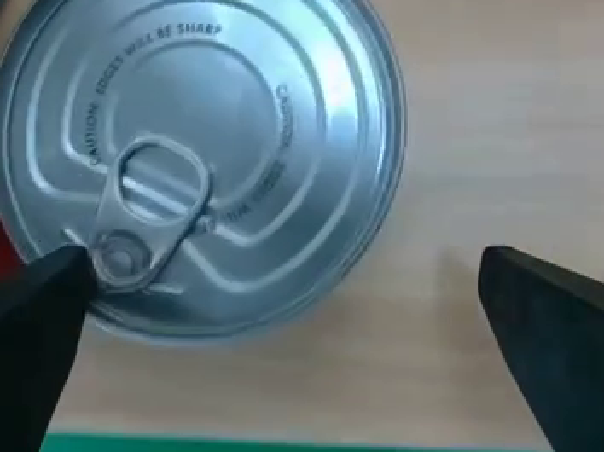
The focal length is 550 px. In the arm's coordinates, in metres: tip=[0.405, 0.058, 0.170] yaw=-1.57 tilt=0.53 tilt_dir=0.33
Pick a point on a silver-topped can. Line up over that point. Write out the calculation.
Silver-topped can: at (200, 135)
Where the gripper would land: (287, 269)
Offset right in the picture: about -0.015 m
Offset up in the picture: about 0.025 m
Picture right, in the arm's axes = (cos(yaw), sin(yaw)) = (cos(-1.57), sin(-1.57)) = (0.001, -1.000)
Picture up, in the arm's axes = (-sin(yaw), cos(yaw)) = (1.000, 0.001)
Move = offset right * picture right + offset up * picture up = -0.015 * (0.001, -1.000) + 0.025 * (1.000, 0.001) = (0.025, 0.015) m
New position = tip + move = (0.405, 0.058) + (0.025, 0.015) = (0.430, 0.073) m
Distance to move = sqrt(0.025^2 + 0.015^2) = 0.029 m
Lined up already (within 0.02 m)? 0.029 >= 0.02, so no
